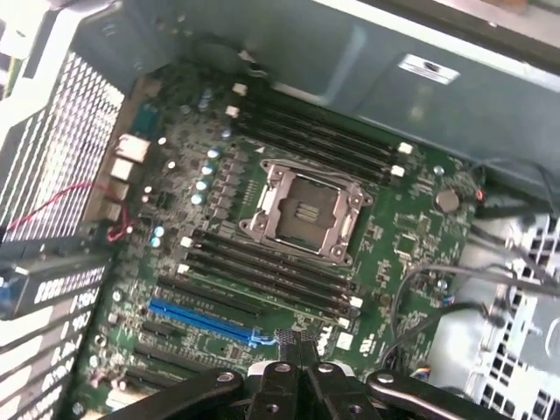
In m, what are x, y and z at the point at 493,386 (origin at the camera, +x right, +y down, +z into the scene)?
(0.190, 0.152, 0.301)

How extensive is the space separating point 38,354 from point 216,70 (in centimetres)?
25.4

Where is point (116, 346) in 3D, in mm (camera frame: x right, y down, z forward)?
(-139, 113, 293)

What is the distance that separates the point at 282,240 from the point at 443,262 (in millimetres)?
145

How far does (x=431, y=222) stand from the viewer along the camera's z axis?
12.01 inches

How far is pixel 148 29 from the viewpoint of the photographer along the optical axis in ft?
0.685

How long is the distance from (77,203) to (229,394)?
0.218 m

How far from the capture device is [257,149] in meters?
0.301

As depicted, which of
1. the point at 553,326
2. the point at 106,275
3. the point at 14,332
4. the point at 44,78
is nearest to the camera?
the point at 44,78

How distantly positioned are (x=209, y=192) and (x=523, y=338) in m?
0.254

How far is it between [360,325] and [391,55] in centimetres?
21.5

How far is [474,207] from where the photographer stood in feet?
1.008

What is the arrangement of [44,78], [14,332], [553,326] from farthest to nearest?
[553,326] → [14,332] → [44,78]

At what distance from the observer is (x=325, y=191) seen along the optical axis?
0.300m

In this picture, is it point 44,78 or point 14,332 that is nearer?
point 44,78

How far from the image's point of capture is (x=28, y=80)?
0.533ft

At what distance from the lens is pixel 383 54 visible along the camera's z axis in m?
0.196

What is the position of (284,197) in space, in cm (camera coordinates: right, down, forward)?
(0.5, -1.4, 29.2)

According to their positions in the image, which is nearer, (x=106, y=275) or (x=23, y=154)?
(x=23, y=154)

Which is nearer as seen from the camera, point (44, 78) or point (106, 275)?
point (44, 78)

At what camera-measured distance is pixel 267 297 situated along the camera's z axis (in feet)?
0.933

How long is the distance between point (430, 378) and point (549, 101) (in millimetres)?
252

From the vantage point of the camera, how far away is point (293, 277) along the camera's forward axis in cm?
29.5
